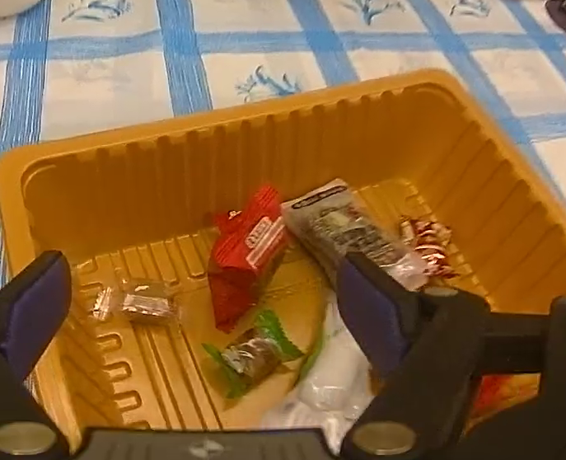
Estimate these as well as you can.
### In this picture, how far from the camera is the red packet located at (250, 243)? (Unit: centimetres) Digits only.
28.4

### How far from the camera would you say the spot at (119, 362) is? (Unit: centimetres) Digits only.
29.4

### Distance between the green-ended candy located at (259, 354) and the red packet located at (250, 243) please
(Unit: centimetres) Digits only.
5.5

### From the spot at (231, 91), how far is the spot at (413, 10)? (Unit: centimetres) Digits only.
22.1

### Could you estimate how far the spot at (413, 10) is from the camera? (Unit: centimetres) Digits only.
53.9

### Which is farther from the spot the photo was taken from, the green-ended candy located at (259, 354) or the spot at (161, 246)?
spot at (161, 246)

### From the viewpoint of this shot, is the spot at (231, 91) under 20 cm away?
no

